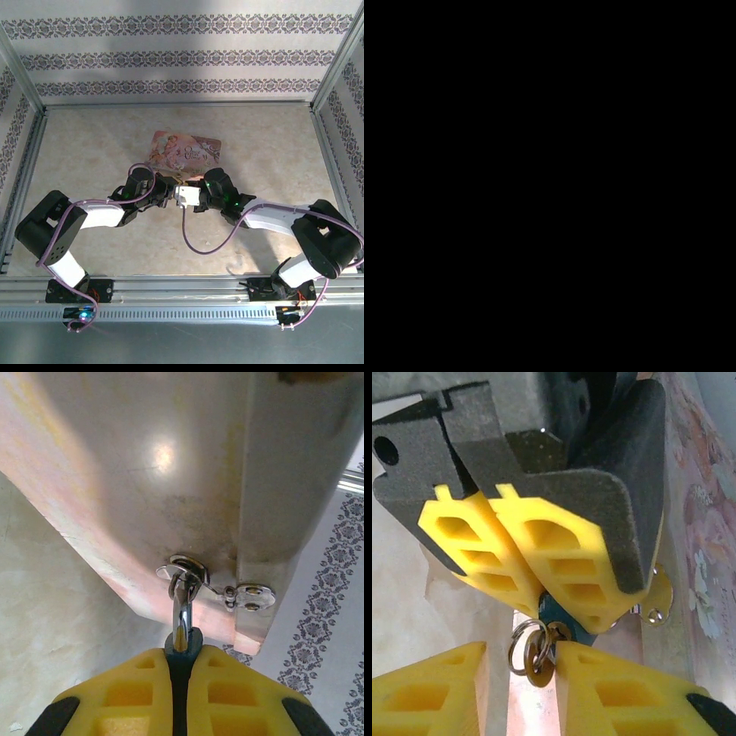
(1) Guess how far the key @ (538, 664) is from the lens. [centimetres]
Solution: roughly 8.9 cm
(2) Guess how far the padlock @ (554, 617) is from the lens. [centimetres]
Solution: roughly 9.6 cm
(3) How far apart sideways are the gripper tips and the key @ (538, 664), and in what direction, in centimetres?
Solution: 0.4 cm right
